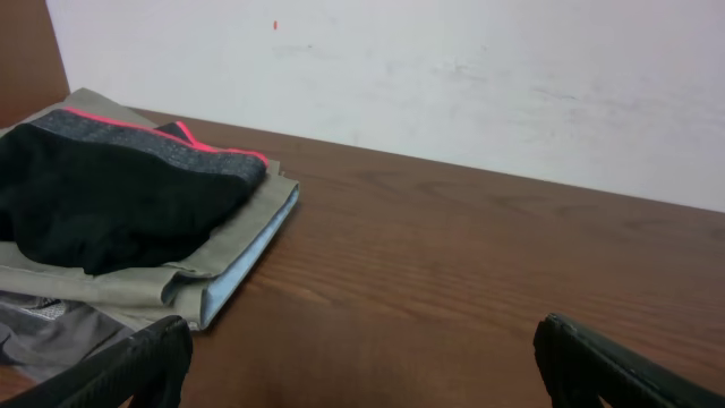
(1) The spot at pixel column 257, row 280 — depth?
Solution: About 33.0 cm.
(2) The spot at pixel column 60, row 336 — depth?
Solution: About 22.5 cm.
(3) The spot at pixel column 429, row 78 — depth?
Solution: About 54.9 cm.
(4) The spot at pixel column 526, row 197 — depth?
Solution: About 55.0 cm.
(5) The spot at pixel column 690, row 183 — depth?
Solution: About 59.5 cm.
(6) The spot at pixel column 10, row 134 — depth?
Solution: About 30.9 cm.
